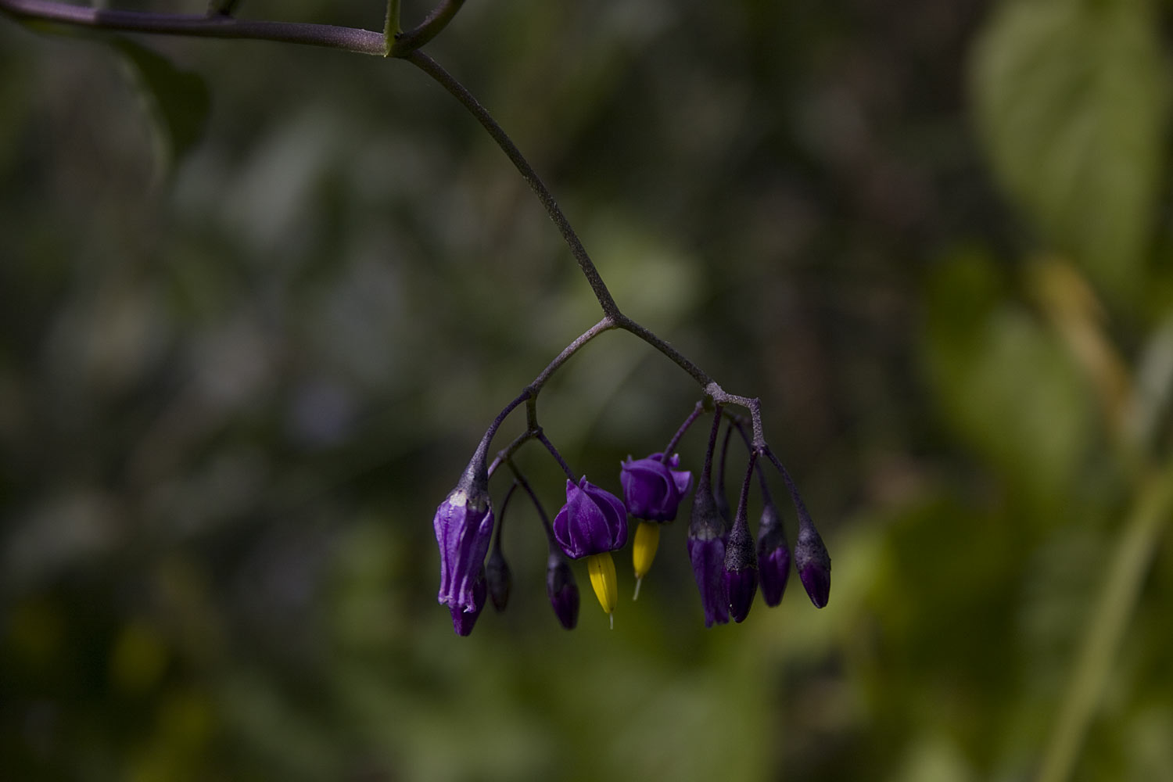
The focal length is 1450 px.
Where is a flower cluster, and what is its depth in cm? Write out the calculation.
Position in the image: (607, 535)
Endpoints: (438, 542), (814, 531)
Apparent span = sqrt((814 - 438)**2 + (542 - 531)**2) = 376 px
Real span ~ 3.2 cm
Distance from the camera = focal length * real span / apparent span = 1450 * 3.2 / 376 = 12.3 cm
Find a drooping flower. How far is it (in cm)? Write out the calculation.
Position in the image: (593, 535)
Endpoints: (581, 478), (612, 625)
Apparent span = sqrt((612 - 581)**2 + (625 - 478)**2) = 150 px
Real span ~ 1.3 cm
Distance from the camera = focal length * real span / apparent span = 1450 * 1.3 / 150 = 12.6 cm
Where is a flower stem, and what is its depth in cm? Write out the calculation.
Position in the image: (525, 173)
Endpoints: (417, 49), (625, 319)
Apparent span = sqrt((625 - 417)**2 + (319 - 49)**2) = 341 px
Real span ~ 2.7 cm
Distance from the camera = focal length * real span / apparent span = 1450 * 2.7 / 341 = 11.5 cm
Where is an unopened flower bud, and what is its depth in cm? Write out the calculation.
Position in the image: (464, 537)
Endpoints: (454, 608), (473, 463)
Apparent span = sqrt((473 - 454)**2 + (608 - 463)**2) = 146 px
Real span ~ 1.2 cm
Distance from the camera = focal length * real span / apparent span = 1450 * 1.2 / 146 = 11.9 cm
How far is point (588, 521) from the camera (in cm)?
12.3
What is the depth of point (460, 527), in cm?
12.1
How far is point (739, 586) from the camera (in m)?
0.123
